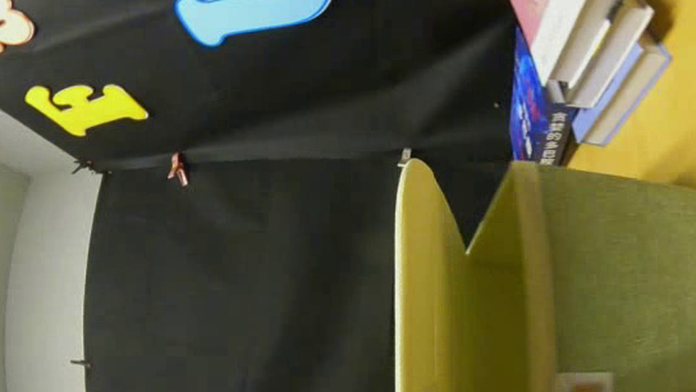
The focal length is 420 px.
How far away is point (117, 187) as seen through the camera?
1458 mm

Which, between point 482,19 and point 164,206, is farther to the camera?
point 164,206

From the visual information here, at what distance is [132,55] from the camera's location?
834mm

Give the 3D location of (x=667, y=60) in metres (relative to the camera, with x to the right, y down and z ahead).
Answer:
(0.267, -0.165, 0.280)

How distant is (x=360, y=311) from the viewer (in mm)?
1050

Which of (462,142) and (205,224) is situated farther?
(205,224)

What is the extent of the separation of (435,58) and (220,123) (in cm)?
62.6

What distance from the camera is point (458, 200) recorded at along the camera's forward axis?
1.085 meters

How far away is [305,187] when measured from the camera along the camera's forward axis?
1236 mm

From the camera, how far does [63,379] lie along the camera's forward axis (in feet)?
3.891

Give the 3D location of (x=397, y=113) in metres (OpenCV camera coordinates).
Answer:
(0.124, -0.259, 1.113)

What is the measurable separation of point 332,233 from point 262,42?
61.0 centimetres

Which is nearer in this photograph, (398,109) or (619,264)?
(619,264)

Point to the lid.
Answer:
(424, 336)

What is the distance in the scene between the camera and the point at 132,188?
1430 mm

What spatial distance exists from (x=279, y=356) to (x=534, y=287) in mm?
1020

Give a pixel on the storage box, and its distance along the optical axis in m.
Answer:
(660, 361), 0.143 m

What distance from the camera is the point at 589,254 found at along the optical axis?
0.176 m

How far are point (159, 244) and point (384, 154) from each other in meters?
0.791
